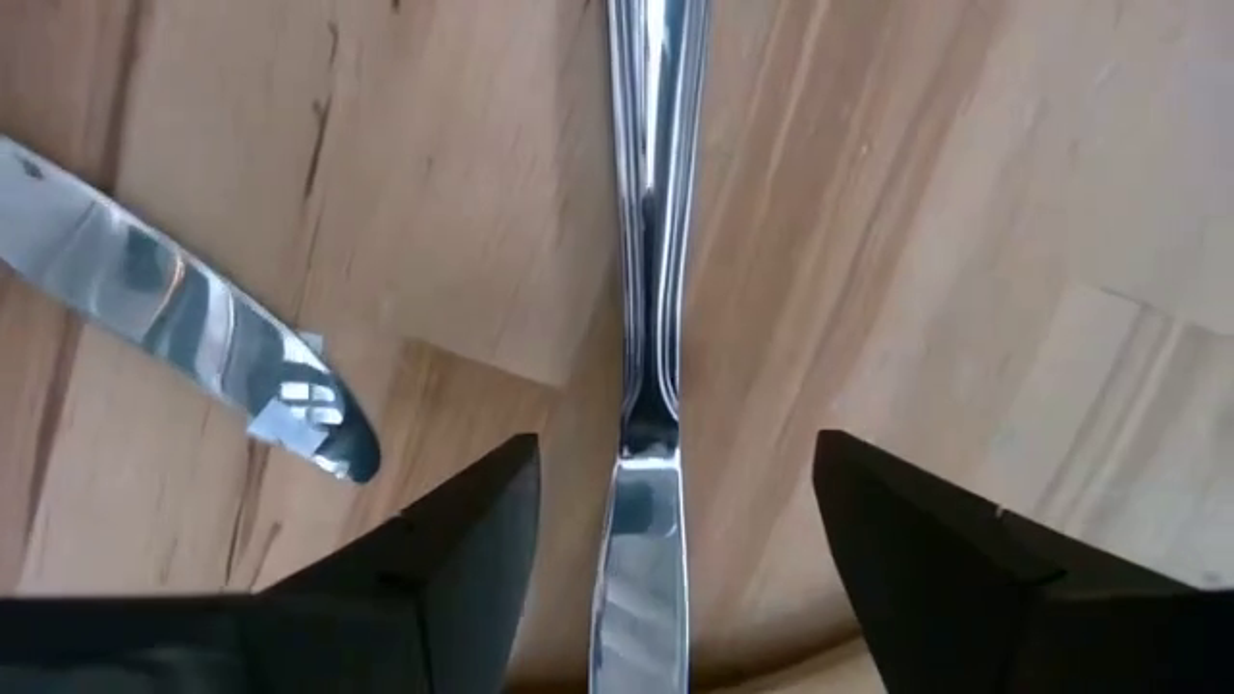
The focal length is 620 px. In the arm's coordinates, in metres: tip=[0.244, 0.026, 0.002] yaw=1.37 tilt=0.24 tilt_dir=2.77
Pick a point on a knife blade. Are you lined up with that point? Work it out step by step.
Knife blade: pixel (184, 317)
Spot straight below the gripper: (683, 439)
Error right in the image ≈ -0.093 m
Error up in the image ≈ 0.023 m
Image right, in the arm's axes = (cos(yaw), sin(yaw)) = (cos(1.37), sin(1.37)) = (0.199, 0.980)
Image up, in the arm's axes = (-sin(yaw), cos(yaw)) = (-0.980, 0.199)
Move = error right · image right + error up · image up = -0.093 · (0.199, 0.980) + 0.023 · (-0.980, 0.199) = (-0.041, -0.087) m
Goal = tip + move = (0.244, 0.026) + (-0.041, -0.087) = (0.203, -0.061) m
Distance to move = √((-0.041)² + (-0.087)²) = 0.096 m
Lined up (within 0.02 m)? 0.096 ≥ 0.02, so no
